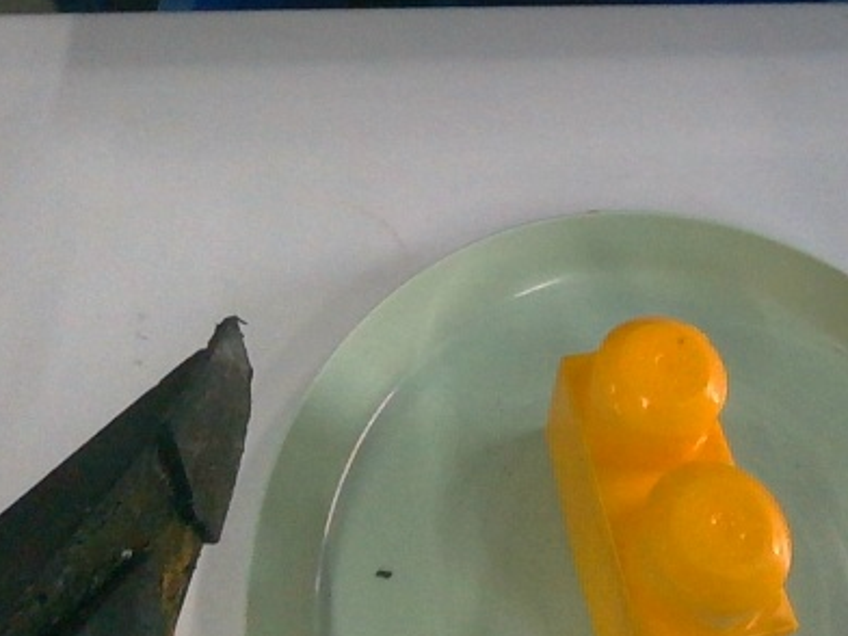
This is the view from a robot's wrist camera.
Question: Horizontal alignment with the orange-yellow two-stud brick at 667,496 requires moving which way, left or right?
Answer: right

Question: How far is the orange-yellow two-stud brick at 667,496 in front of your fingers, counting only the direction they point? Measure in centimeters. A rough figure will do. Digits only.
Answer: 3

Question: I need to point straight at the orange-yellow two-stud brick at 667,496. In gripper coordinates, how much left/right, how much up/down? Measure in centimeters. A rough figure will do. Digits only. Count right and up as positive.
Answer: [2, -6]

